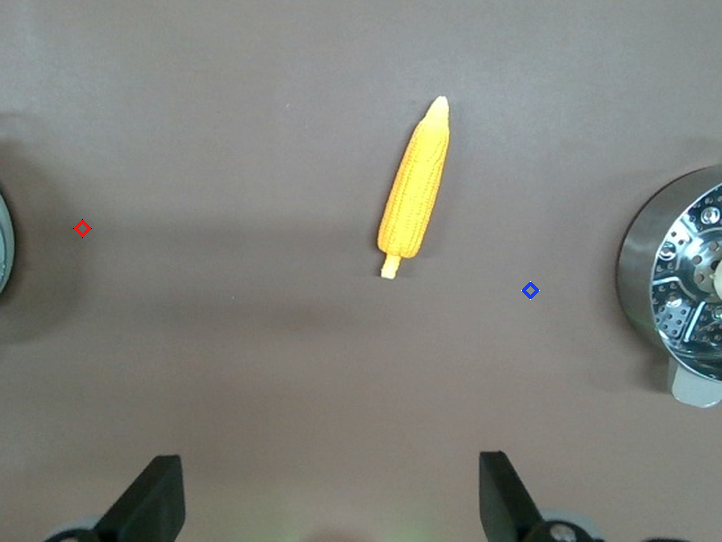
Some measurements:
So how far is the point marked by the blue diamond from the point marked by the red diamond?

Around 556 mm.

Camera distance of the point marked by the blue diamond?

Around 613 mm.

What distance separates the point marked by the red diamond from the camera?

Around 621 mm.

